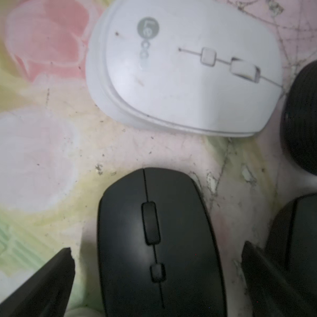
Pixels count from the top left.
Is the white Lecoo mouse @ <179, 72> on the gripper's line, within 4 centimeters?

nope

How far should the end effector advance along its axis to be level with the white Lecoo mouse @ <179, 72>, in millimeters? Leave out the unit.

19

